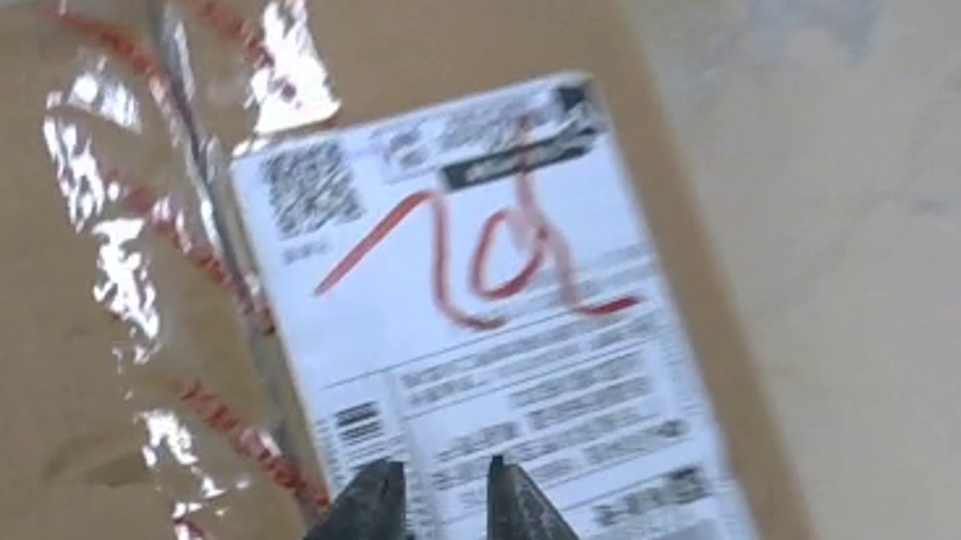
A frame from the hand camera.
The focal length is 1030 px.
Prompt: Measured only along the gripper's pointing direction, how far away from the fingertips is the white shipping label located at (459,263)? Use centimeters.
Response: 5.9

